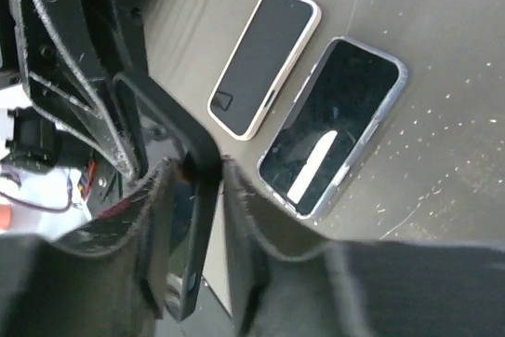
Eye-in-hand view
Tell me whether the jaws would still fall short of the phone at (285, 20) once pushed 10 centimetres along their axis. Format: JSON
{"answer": true}
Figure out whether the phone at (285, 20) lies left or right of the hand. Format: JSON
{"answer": "right"}
